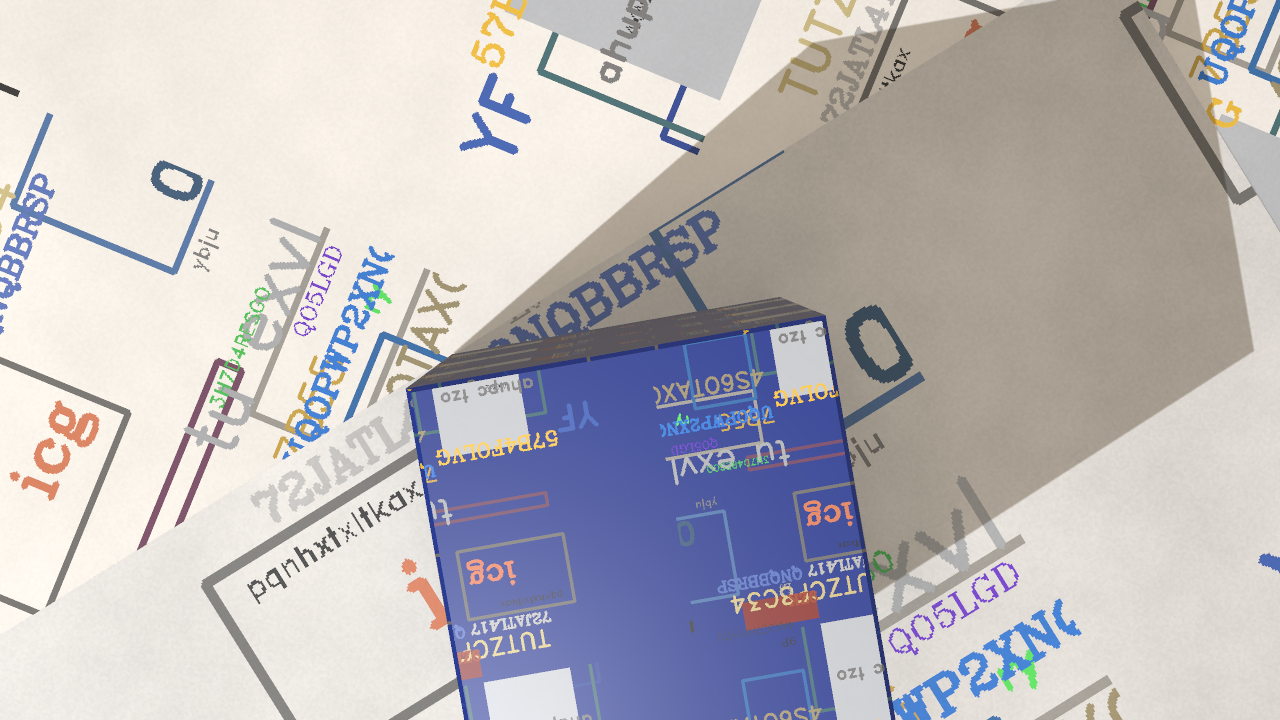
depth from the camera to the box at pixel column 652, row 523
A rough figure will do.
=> About 661 millimetres from the camera.
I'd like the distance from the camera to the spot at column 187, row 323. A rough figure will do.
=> About 848 millimetres from the camera.
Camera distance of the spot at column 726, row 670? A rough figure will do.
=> Approximately 662 millimetres.
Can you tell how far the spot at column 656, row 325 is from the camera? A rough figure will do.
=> About 788 millimetres.
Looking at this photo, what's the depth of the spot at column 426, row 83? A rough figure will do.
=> Estimated at 846 millimetres.
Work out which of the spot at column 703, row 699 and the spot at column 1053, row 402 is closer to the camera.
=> the spot at column 703, row 699
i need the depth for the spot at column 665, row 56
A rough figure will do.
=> It's roughly 846 millimetres from the lens.
